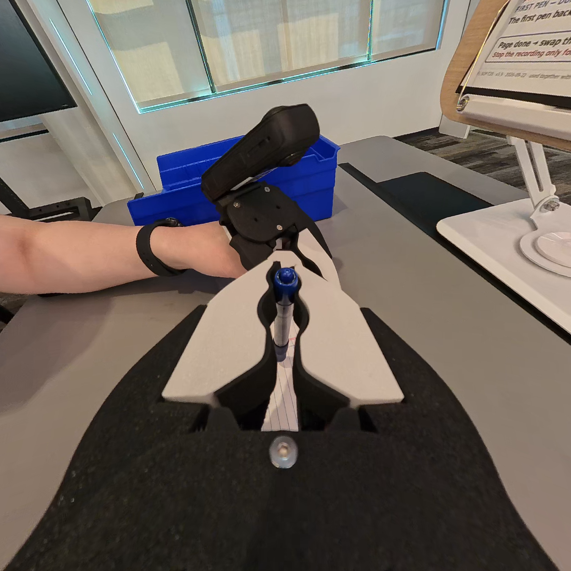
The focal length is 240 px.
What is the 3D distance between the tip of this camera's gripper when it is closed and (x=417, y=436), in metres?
0.103

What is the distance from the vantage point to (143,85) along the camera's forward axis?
210.5 centimetres

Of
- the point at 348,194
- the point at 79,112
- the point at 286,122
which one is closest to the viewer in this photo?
the point at 286,122

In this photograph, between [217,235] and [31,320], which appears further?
[31,320]

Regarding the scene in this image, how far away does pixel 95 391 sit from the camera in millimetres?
226

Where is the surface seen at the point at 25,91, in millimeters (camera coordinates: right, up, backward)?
(-1154, 861, -1062)

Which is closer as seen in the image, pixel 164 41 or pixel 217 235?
pixel 217 235

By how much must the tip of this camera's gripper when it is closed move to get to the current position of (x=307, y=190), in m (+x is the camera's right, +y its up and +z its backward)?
(0.032, 0.125, -0.198)

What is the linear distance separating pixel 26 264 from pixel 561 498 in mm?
529

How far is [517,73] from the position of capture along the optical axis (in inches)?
7.67

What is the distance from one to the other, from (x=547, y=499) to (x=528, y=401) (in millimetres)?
56

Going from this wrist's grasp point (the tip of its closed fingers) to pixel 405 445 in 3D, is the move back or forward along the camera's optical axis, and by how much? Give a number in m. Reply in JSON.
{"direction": "back", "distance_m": 0.089}

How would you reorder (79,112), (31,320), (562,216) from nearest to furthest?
(562,216)
(31,320)
(79,112)

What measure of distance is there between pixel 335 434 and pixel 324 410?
18 mm

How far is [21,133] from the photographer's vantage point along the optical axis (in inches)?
81.94

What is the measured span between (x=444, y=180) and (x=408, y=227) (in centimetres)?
16.4

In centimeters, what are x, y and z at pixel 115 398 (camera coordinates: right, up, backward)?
(-4.3, -2.9, -6.1)

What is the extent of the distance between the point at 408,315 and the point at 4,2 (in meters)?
1.754

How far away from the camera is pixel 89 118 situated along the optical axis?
1.964 metres

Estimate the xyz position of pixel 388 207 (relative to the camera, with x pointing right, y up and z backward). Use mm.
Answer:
(164, 124, -380)

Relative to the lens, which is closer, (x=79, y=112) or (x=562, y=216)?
(x=562, y=216)

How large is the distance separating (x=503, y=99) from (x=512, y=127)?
0.084ft

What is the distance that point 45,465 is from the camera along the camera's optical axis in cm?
18.6

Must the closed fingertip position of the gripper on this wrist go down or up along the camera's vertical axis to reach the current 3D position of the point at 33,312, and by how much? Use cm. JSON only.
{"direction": "down", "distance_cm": 4.8}

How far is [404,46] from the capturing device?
234.5 cm

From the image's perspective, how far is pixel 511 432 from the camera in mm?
157

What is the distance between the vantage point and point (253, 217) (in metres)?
0.210
